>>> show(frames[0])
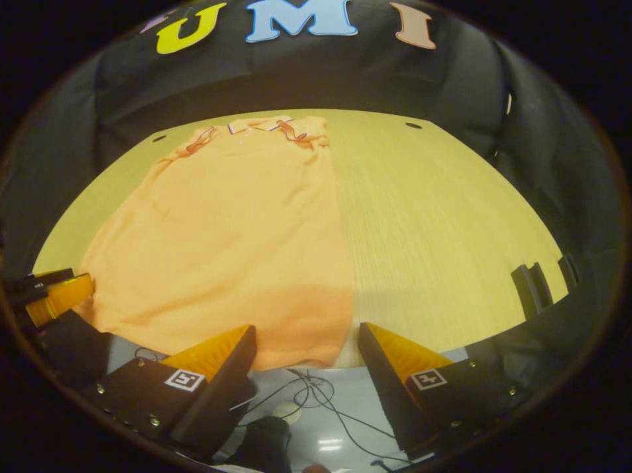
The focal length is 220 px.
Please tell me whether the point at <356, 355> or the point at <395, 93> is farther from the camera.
the point at <395, 93>
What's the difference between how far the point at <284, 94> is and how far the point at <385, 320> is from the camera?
398 mm
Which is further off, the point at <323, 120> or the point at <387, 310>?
the point at <323, 120>
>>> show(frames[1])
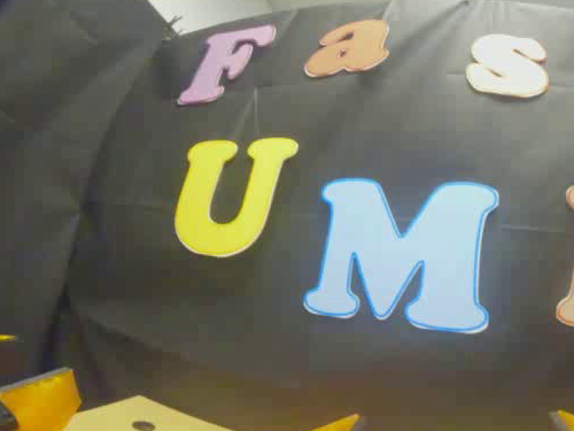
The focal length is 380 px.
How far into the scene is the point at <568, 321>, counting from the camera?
465 mm
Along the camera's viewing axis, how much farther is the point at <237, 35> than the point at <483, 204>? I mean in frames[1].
549 mm
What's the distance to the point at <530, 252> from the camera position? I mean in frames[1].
531 mm
